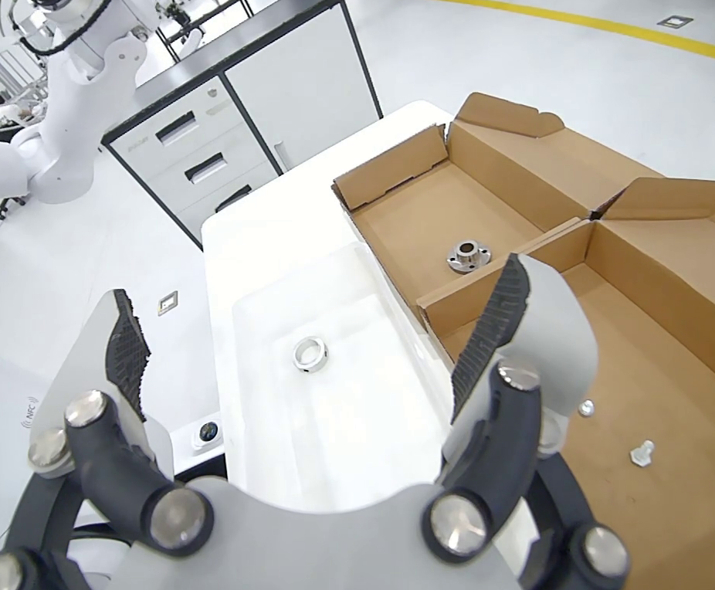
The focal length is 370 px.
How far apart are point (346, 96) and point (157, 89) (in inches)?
21.09

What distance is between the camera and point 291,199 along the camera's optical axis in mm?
768

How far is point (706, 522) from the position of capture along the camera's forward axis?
0.970ft

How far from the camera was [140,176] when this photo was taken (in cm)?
98.7

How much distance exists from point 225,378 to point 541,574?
53.0 centimetres

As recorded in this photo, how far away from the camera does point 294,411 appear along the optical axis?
474 mm

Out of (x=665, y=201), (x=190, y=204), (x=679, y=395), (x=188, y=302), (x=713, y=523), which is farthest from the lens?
(x=188, y=302)

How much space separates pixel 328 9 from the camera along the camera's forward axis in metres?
0.88

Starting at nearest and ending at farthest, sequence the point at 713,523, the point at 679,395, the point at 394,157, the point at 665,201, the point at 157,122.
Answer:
the point at 713,523 < the point at 679,395 < the point at 665,201 < the point at 394,157 < the point at 157,122

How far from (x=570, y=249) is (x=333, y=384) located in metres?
0.32

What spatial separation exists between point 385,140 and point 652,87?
1.55m

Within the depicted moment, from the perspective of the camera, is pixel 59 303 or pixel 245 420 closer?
pixel 245 420

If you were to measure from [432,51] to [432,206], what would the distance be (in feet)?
7.93

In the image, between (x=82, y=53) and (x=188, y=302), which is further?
(x=188, y=302)

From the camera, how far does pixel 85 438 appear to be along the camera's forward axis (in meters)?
0.07

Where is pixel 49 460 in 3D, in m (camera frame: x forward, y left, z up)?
(0.068, 0.060, -0.032)

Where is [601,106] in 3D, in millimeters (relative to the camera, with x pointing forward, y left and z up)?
(1603, -1057, 813)

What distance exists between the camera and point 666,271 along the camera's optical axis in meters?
0.36

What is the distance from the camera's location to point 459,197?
0.60m

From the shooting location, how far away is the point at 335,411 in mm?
455

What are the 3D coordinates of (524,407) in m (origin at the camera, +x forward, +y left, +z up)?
(0.076, -0.032, -0.022)

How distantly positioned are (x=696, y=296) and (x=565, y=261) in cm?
13.2
